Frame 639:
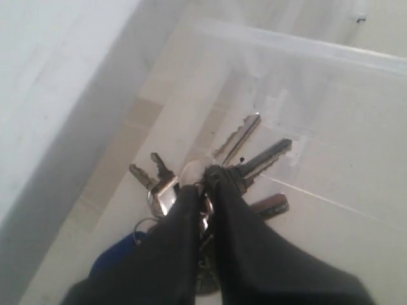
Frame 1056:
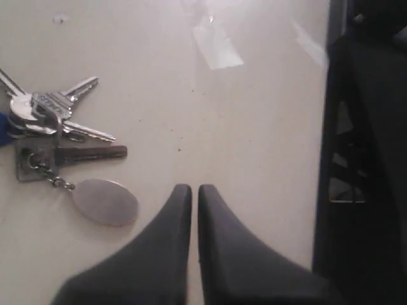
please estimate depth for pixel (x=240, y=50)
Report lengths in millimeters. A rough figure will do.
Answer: 274 millimeters
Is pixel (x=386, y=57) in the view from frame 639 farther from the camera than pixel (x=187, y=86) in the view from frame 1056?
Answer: yes
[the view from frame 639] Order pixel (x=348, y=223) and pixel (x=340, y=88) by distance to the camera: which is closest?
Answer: pixel (x=348, y=223)
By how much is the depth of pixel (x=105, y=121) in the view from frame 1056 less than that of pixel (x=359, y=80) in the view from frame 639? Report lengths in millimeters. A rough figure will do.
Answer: 74 millimeters
